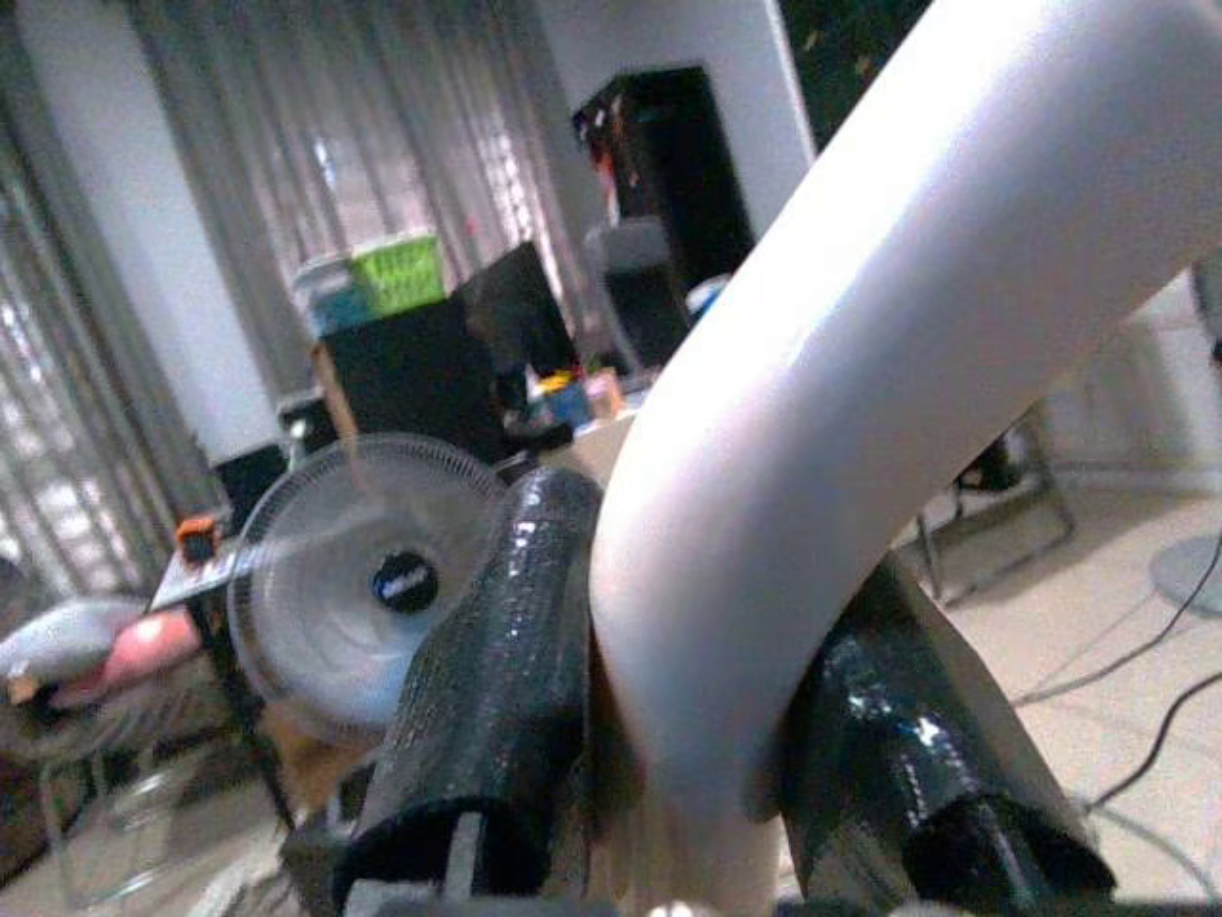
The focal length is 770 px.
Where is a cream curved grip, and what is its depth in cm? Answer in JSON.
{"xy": [749, 505], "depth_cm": 5.8}
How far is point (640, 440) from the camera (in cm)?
6.4
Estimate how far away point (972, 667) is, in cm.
6.3
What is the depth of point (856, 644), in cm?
5.9
